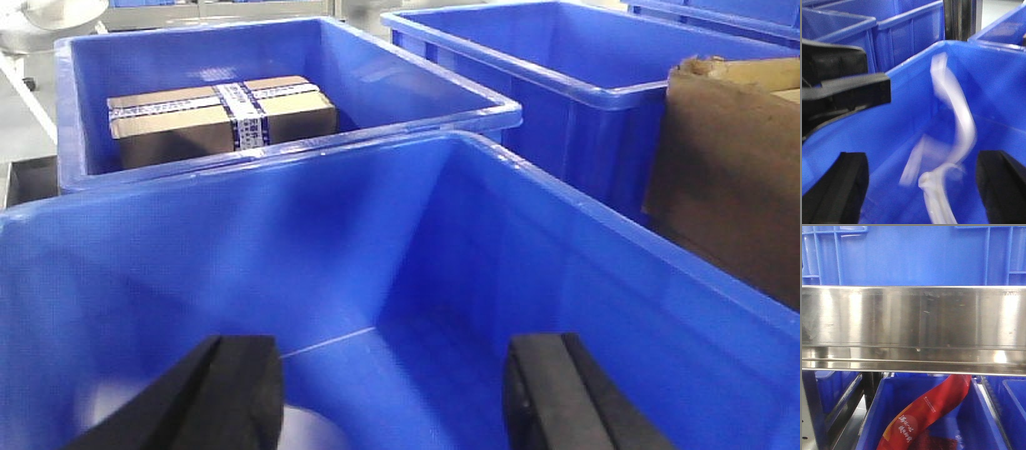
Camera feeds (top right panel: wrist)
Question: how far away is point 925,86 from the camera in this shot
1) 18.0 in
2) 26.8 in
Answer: 1

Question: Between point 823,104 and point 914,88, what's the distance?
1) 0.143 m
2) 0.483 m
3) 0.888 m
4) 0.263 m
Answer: 4

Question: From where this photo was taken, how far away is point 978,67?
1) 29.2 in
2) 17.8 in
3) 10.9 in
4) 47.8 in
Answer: 2

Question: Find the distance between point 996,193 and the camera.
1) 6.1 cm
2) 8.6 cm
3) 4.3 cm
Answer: 2

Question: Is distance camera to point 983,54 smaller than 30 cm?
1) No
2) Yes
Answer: 1

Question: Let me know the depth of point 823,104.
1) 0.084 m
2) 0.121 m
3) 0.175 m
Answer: 3

